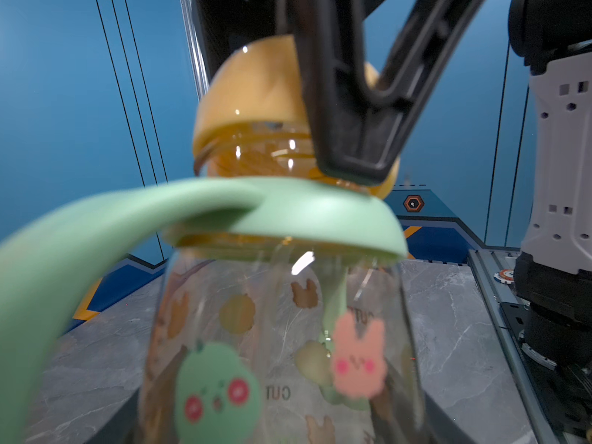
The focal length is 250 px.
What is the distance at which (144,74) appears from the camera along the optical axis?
61.3cm

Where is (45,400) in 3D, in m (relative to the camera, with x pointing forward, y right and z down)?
(0.333, -0.355, 0.237)

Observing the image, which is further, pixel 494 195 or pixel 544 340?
pixel 494 195

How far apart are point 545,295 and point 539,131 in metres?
0.17

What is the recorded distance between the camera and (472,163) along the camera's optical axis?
22.66 inches

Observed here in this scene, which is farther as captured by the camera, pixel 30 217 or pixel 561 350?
pixel 30 217

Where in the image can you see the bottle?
(278, 346)

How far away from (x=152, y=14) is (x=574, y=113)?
33.39 inches

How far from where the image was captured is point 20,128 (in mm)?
413

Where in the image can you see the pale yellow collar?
(248, 99)

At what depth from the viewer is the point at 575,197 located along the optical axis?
0.816 ft

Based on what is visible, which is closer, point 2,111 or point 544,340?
point 544,340

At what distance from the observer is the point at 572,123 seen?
0.755 ft

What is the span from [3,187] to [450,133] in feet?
2.88

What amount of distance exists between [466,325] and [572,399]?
126 millimetres

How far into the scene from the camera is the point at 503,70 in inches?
20.00

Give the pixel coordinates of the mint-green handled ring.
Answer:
[298, 215]

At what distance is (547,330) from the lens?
32.4 centimetres

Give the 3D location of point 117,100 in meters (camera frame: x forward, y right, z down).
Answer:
(0.557, -0.423, -0.268)

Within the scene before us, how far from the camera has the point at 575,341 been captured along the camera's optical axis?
30.9 centimetres
